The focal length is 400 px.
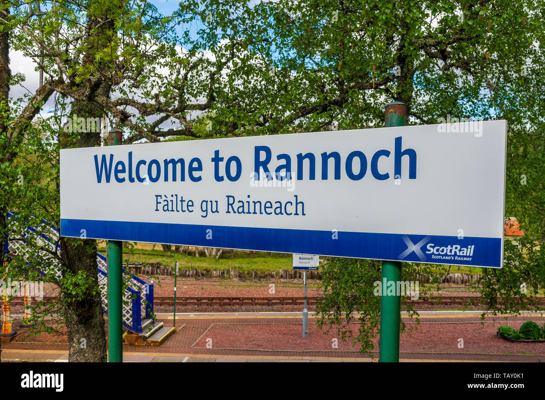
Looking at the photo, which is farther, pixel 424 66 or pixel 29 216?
pixel 424 66

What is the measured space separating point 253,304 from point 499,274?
14.0 m

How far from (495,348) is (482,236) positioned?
54.9 ft

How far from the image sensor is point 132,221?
3.67m

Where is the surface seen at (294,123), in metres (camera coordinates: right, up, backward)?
(0.50, 1.77, -9.20)

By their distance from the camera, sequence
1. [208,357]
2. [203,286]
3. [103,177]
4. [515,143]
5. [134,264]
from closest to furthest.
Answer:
[103,177]
[134,264]
[515,143]
[208,357]
[203,286]

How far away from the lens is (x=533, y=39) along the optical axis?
8.87m

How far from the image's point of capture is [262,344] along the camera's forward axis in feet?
51.4

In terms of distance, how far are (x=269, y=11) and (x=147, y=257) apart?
2797 cm

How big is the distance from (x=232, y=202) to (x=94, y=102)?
673cm

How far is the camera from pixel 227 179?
10.6 ft

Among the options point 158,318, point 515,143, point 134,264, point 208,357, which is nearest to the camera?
point 134,264

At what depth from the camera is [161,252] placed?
35.9m

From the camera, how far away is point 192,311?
65.5ft

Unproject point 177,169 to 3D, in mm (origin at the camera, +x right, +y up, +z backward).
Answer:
(-832, 267, -3471)

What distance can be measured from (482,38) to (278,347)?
484 inches

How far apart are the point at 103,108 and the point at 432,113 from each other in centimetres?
790

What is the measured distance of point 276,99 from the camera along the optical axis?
930cm

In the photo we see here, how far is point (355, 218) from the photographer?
2.67 m

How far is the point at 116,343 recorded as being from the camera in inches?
149

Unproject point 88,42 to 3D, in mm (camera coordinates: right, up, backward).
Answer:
(-3502, 2995, -7578)

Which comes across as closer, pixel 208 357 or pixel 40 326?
pixel 40 326

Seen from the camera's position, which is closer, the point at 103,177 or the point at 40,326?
the point at 103,177
